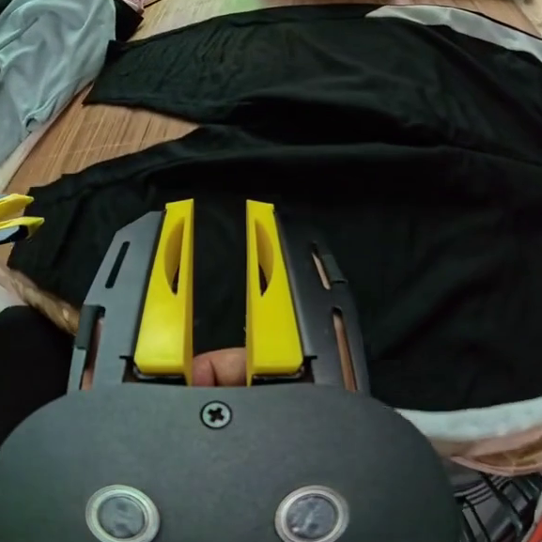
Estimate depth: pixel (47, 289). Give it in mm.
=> 361 millimetres
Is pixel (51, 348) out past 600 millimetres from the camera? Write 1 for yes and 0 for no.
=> 0
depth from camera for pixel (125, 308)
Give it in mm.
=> 69 millimetres
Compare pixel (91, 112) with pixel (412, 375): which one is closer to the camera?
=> Pixel (412, 375)
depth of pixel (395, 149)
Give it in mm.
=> 240 millimetres
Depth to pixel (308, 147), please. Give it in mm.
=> 263 millimetres
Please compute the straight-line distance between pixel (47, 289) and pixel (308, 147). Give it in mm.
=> 483 millimetres
